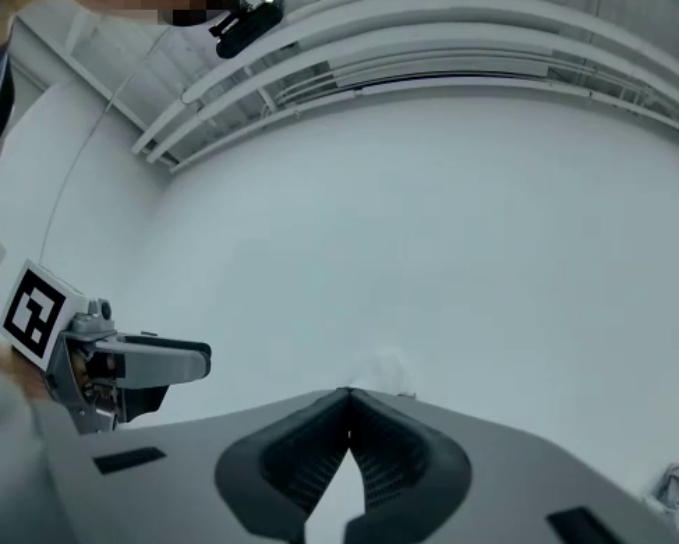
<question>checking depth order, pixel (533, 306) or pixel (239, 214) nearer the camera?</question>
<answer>pixel (533, 306)</answer>
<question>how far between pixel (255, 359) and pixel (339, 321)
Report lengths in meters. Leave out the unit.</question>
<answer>0.327</answer>
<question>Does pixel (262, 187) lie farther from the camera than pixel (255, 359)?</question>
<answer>Yes</answer>
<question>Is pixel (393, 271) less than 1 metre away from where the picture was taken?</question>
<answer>Yes</answer>
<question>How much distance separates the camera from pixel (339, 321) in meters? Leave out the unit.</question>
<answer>0.609</answer>
